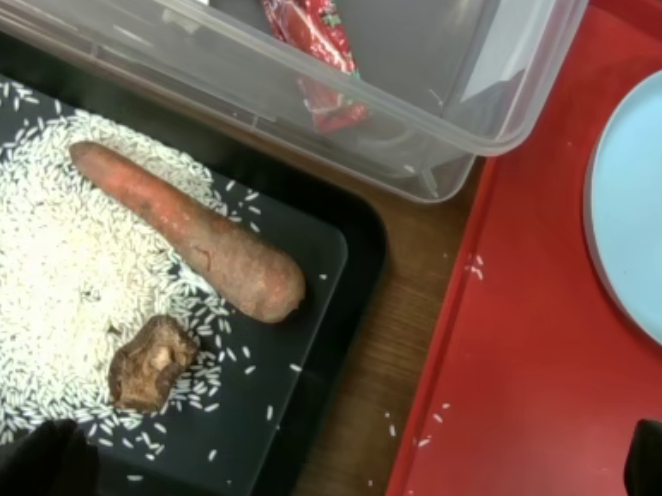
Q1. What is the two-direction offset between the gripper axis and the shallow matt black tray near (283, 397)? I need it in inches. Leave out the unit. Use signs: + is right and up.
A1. -1.5, -4.7

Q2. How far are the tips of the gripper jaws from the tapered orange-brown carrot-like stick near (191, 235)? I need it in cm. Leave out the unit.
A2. 18.2

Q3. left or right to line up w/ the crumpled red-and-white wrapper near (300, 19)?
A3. left

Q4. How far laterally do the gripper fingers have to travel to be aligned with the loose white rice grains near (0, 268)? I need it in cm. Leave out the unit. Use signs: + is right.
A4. -16.8

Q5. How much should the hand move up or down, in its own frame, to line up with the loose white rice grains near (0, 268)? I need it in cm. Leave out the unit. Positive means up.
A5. -4.8

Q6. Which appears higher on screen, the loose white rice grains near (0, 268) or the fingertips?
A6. the loose white rice grains near (0, 268)

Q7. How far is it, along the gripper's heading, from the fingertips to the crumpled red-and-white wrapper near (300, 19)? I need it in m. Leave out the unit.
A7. 0.241

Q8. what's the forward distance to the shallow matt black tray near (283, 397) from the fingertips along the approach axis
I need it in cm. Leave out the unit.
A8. 15.4

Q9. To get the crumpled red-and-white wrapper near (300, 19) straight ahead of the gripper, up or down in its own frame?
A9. up

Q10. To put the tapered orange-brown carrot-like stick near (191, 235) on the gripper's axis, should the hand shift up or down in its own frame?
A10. down

